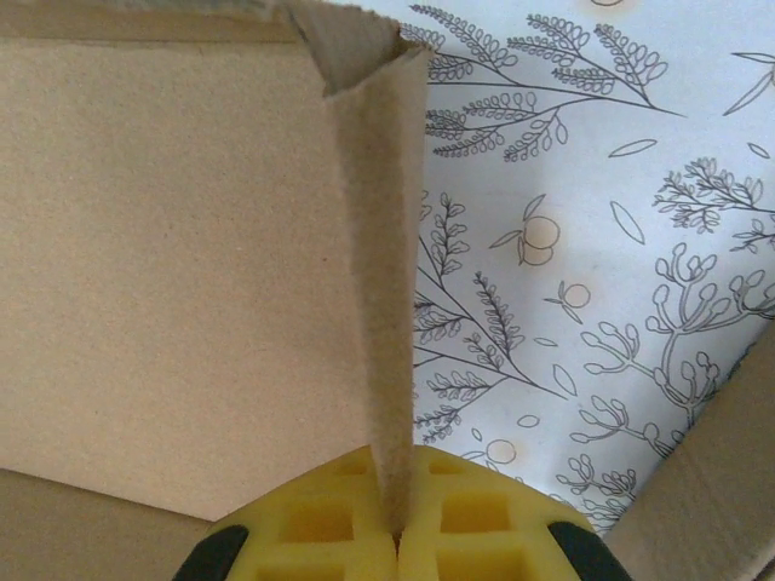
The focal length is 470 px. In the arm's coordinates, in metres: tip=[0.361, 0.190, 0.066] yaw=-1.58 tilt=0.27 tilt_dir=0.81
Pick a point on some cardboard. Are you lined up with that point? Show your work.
Cardboard: pixel (208, 287)
Where the gripper would land: (429, 363)
Gap right in the image ≈ -0.055 m
Gap up in the image ≈ 0.027 m
Image right, in the arm's axes = (cos(yaw), sin(yaw)) = (cos(-1.58), sin(-1.58)) = (-0.009, -1.000)
Image up, in the arm's axes = (-sin(yaw), cos(yaw)) = (1.000, -0.009)
Move = gap right × image right + gap up × image up = -0.055 × (-0.009, -1.000) + 0.027 × (1.000, -0.009) = (0.027, 0.055) m
Target = tip + move = (0.361, 0.190) + (0.027, 0.055) = (0.388, 0.245) m
Length of the move = √(0.027² + 0.055²) = 0.061 m
Lined up (within 0.02 m)? 0.061 ≥ 0.02, so no
